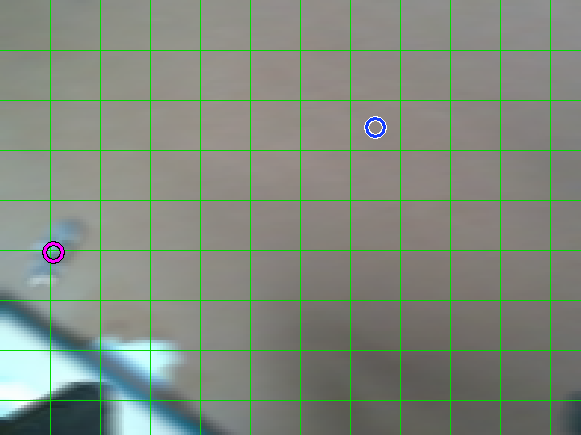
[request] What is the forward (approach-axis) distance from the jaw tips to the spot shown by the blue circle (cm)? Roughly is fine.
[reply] 11 cm
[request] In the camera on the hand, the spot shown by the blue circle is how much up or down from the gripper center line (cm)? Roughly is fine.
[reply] Up by 3 cm
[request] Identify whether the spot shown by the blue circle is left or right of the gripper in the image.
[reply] Right
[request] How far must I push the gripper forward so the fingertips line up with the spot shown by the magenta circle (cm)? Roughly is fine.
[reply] 8 cm
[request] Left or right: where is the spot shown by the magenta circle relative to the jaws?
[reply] Left
